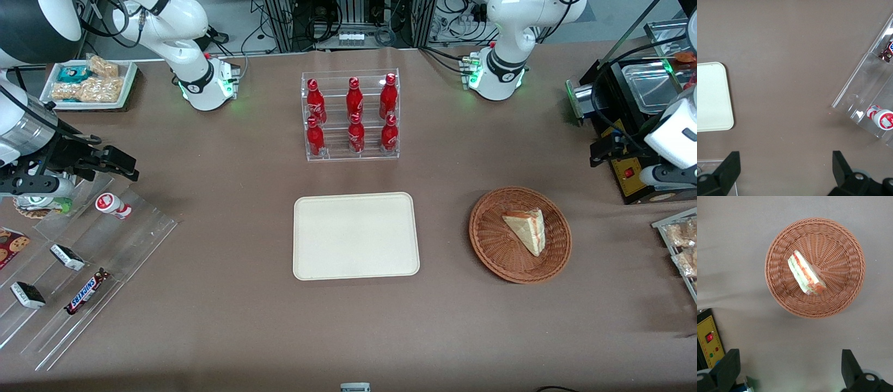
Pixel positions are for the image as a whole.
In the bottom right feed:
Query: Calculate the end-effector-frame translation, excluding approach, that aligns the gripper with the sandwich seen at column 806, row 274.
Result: 1.7 cm to the right and 6.1 cm up, roughly.
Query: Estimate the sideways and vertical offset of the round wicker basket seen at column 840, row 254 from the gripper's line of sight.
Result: Shift it 12.1 cm to the right and 11.9 cm up.
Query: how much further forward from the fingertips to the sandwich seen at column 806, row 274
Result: Around 31.0 cm to go.
